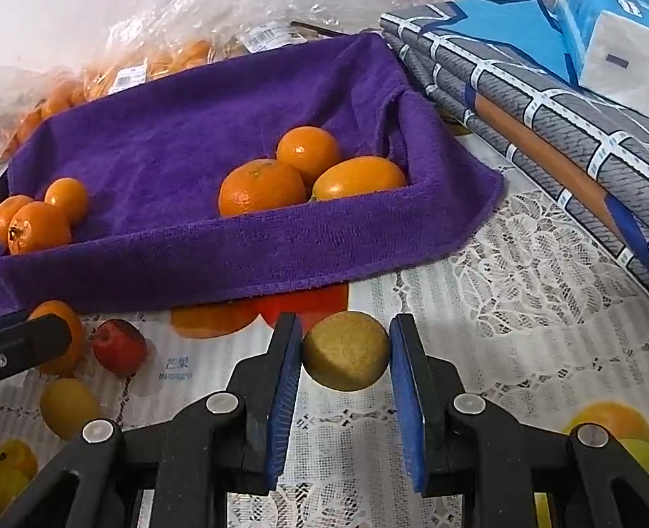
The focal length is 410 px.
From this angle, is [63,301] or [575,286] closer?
[575,286]

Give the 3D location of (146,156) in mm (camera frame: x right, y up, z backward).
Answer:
(-135, 78, -281)

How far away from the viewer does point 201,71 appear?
30.4 centimetres

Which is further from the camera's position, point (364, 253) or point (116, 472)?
point (364, 253)

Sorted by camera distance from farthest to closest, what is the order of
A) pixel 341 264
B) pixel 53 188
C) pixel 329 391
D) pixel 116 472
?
pixel 53 188
pixel 341 264
pixel 329 391
pixel 116 472

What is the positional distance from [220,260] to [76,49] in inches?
18.54

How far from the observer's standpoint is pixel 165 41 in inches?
14.58

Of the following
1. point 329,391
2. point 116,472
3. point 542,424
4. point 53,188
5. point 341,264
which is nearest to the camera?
point 116,472

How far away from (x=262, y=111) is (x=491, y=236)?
18.9 cm

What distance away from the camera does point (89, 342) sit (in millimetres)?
179

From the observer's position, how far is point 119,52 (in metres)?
0.39

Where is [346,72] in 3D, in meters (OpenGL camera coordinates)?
(0.015, 0.137, -0.272)

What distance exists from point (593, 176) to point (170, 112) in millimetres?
315

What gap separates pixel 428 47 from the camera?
0.729 ft

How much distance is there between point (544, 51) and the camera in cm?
22.7

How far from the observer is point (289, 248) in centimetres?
16.3

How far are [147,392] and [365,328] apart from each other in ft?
0.34

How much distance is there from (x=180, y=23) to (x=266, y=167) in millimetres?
312

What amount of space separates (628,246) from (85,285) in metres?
0.25

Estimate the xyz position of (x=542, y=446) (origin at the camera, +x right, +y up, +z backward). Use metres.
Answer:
(0.040, -0.036, -0.065)

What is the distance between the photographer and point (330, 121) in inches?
9.88

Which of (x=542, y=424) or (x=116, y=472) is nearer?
(x=116, y=472)

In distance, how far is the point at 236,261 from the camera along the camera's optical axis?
16.7 cm
